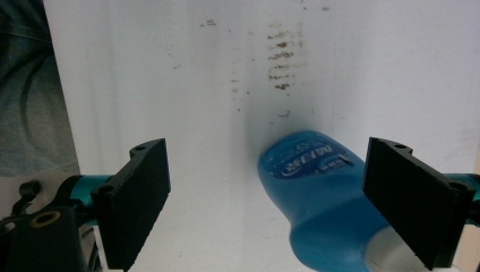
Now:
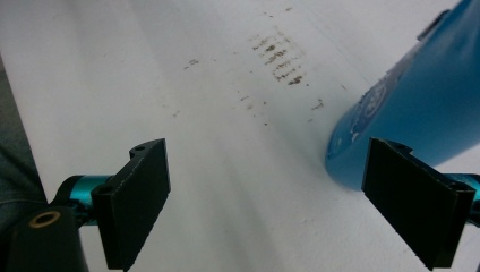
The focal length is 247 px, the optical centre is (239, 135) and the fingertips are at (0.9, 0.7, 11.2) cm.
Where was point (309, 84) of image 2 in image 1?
[290, 95]
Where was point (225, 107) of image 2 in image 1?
[217, 81]
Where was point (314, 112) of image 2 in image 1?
[278, 118]
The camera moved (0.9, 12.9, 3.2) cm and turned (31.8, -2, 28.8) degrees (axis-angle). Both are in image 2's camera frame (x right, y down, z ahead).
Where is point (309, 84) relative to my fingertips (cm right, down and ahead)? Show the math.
In image 1: (290, 95)
Lens distortion: small
Without the rotation = (290, 95) rotated by (-31.8, 2, -28.8) degrees = (310, 208)
Shift in y = 208 − 84 = 124 px
Pixels from centre = 208 − 135 = 73 px
Depth = (focal length × move down − pixels from centre × move ahead) / shift = (247 × 12.9 − 73 × 3.2) / 124 = (3186.3 − 233.6) / 124 = 2952.7 / 124 = 23.8 cm
Right of the camera = (x − centre x) × depth / focal length = (309 − 239) × 23.8 / 247 = 6.7 cm
Down from the camera = (y − centre y) × depth / focal length = (84 − 135) × 23.8 / 247 = -4.9 cm
Offset = (right, down, depth) − fingertips = (6.7, -4.9, 23.8) − (0.9, 0.7, 11.2) = (5.8, -5.6, 12.6) cm
If I closed now, would that point be between the fingertips? no
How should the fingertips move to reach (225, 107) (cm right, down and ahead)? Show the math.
In image 1: (217, 81)
Lens distortion: small
Without the rotation = (217, 81) rotated by (-31.8, 2, -28.8) degrees = (236, 233)
Shift in y = 233 − 107 = 126 px
Pixels from centre = 233 − 135 = 98 px
Depth = (focal length × move down − pixels from centre × move ahead) / shift = (247 × 12.9 − 98 × 3.2) / 126 = (3186.3 − 313.6) / 126 = 2872.7 / 126 = 22.8 cm
Right of the camera = (x − centre x) × depth / focal length = (225 − 239) × 22.8 / 247 = -1.3 cm
Down from the camera = (y − centre y) × depth / focal length = (107 − 135) × 22.8 / 247 = -2.6 cm
Offset = (right, down, depth) − fingertips = (-1.3, -2.6, 22.8) − (0.9, 0.7, 11.2) = (-2.2, -3.3, 11.6) cm
If I closed now, would that point be between the fingertips? no
